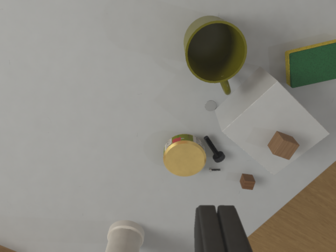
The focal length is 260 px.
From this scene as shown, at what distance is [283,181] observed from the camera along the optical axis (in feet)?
1.850

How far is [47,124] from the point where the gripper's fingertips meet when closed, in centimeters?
48.6

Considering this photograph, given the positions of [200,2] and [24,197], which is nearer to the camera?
[200,2]

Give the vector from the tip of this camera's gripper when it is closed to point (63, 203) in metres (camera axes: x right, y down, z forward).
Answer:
(-0.266, 0.144, 0.501)

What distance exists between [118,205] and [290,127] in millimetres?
414

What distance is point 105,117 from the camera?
1.667 ft

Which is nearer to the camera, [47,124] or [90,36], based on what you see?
[90,36]

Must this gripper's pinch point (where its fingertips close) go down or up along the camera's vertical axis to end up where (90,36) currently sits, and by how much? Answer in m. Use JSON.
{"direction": "up", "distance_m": 0.194}

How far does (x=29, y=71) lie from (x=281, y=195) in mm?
580

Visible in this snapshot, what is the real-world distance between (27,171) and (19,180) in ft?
0.117

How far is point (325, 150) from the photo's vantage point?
526mm

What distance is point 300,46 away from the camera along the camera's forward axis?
0.438 m

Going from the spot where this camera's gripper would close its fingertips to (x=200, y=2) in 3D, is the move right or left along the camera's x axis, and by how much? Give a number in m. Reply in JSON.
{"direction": "right", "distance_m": 0.032}

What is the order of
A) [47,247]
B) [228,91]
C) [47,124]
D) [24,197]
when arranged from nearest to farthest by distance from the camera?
1. [228,91]
2. [47,124]
3. [24,197]
4. [47,247]

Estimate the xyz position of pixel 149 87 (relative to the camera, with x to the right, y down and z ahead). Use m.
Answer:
(-0.033, -0.072, 0.477)

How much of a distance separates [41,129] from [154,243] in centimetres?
39.4

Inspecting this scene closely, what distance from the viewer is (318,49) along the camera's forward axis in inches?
16.32

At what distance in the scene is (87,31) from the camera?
0.437 metres

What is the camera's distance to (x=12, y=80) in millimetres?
480

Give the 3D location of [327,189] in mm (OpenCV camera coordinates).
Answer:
(942, 371, 1528)

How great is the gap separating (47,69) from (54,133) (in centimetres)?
13.2

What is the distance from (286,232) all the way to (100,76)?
1719mm

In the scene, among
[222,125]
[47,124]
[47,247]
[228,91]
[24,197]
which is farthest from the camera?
[47,247]

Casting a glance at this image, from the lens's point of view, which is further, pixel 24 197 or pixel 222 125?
pixel 24 197

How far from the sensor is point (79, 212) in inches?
24.57

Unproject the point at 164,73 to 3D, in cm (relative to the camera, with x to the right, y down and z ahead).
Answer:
(-0.5, -9.4, 46.6)

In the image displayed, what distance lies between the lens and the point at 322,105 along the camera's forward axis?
0.483 meters
